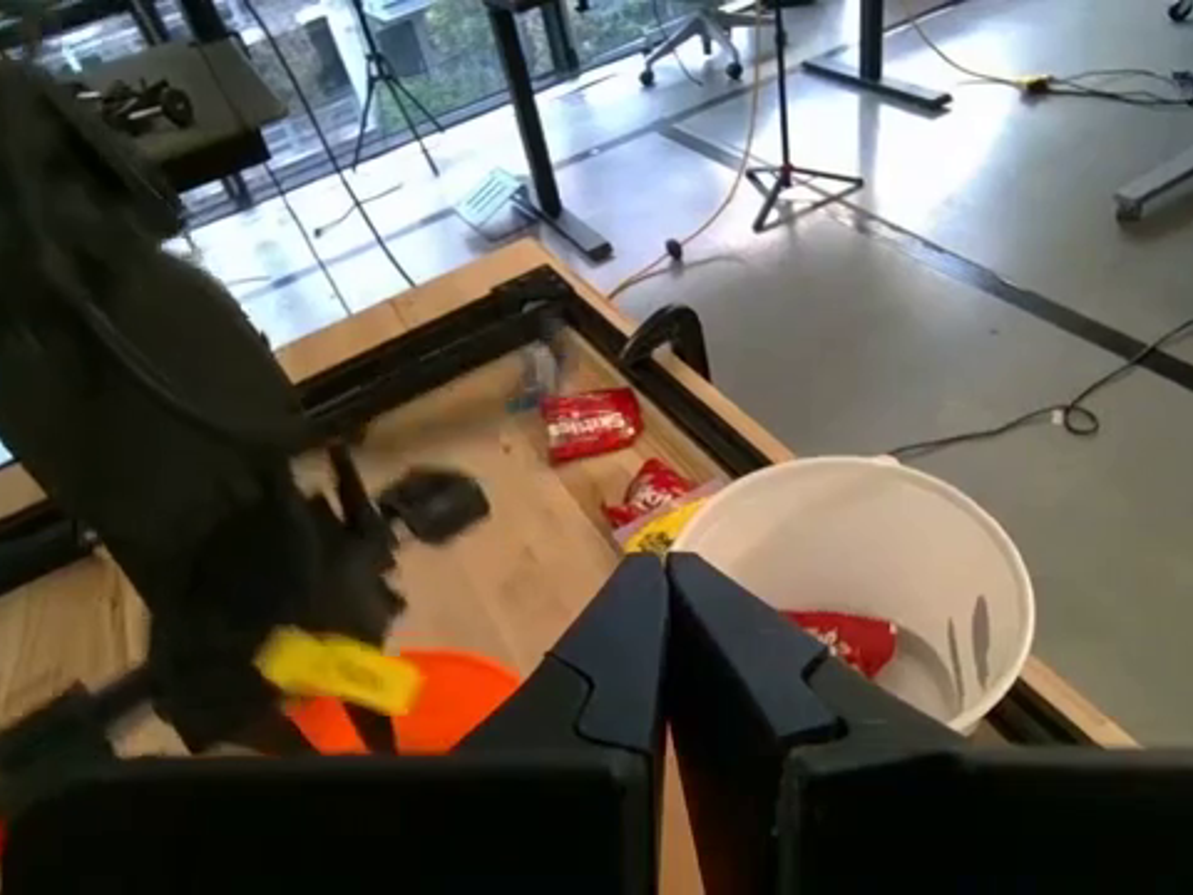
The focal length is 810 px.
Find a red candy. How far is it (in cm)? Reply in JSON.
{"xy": [592, 421], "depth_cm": 60.3}
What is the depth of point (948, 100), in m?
2.880
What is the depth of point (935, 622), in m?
0.390
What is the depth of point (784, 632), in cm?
8.0
